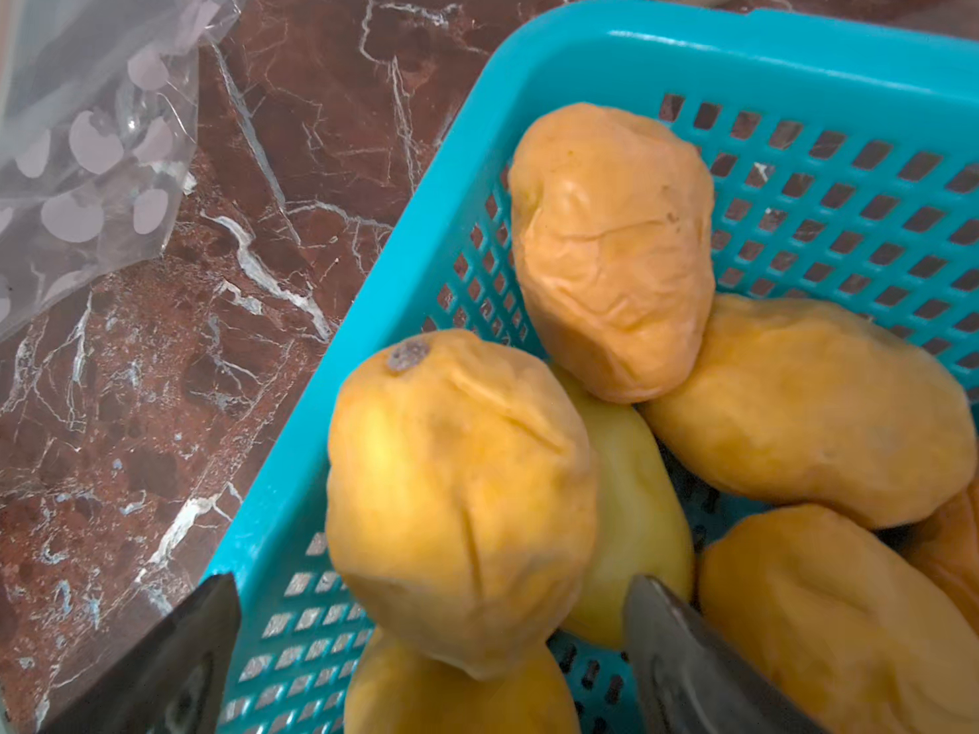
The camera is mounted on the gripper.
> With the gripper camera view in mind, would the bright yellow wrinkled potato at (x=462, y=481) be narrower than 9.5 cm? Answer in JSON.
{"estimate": true}
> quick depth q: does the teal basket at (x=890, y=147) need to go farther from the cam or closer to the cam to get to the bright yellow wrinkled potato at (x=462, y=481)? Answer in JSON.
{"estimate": "closer"}
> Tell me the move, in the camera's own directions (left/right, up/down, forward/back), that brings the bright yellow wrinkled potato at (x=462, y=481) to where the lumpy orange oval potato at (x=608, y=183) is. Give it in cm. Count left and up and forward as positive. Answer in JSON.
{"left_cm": -4, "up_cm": 6, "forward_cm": 4}
